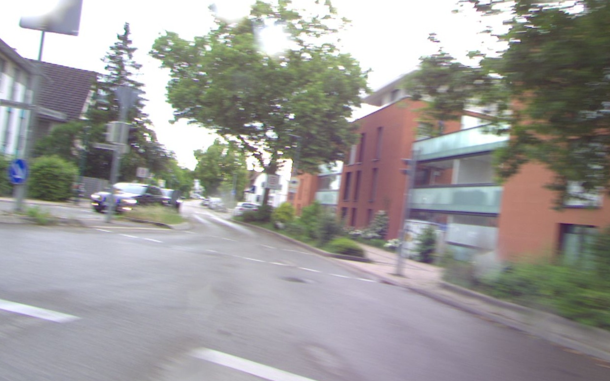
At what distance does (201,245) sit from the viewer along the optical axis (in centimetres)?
1369

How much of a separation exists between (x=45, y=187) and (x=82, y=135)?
23.2m

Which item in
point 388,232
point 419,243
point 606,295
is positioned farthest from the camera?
point 388,232

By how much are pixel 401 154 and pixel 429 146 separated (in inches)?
96.0

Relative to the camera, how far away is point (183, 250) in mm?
12009

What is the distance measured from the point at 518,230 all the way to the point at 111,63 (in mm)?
41285

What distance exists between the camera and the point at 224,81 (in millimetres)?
27911

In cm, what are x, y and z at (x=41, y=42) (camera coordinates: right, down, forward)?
(-620, -339, 1275)

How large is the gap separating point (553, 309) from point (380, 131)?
28.9 m

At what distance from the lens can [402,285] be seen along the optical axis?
34.2ft

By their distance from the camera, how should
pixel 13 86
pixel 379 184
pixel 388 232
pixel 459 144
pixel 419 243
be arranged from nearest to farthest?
pixel 419 243
pixel 459 144
pixel 388 232
pixel 379 184
pixel 13 86

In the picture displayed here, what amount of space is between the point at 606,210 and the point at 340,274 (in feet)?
29.9

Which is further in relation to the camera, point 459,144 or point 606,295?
point 459,144

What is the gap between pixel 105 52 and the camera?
4754 centimetres

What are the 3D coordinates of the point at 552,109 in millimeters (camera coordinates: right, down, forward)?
(4300, -1371, 8023)

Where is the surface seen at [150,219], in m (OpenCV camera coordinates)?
(-5.37, 1.00, 18.16)

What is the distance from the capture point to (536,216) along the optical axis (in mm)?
17151

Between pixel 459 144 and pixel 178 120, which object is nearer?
pixel 459 144

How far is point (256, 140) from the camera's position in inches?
1453

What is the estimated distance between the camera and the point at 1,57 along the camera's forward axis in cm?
3306

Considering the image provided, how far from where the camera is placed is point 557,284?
6.90 meters

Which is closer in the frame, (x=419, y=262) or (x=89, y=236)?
(x=89, y=236)

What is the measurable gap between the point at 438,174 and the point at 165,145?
100 feet
